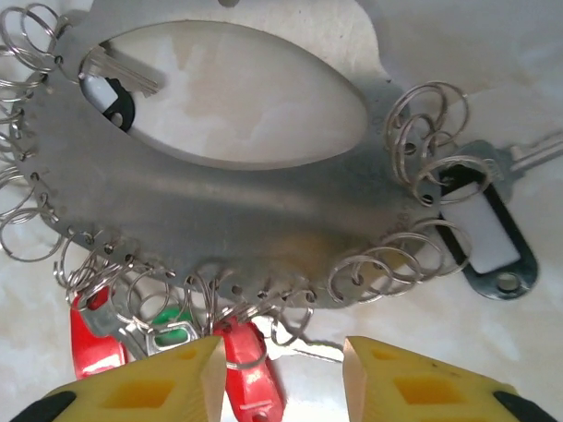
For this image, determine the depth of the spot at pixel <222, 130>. Approx. 14.0 centimeters
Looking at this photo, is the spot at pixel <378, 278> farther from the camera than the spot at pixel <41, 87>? No
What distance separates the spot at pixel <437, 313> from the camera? Approx. 12.9 centimeters
